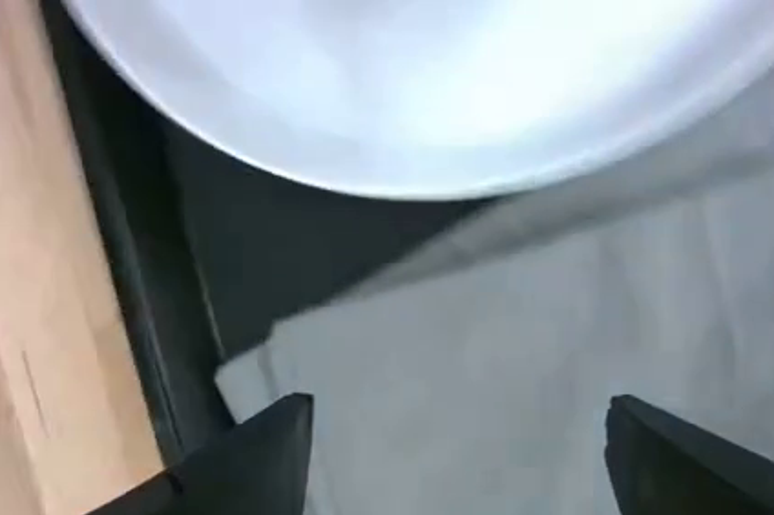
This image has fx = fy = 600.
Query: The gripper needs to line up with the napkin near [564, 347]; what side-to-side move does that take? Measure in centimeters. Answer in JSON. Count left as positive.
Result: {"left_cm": -4}
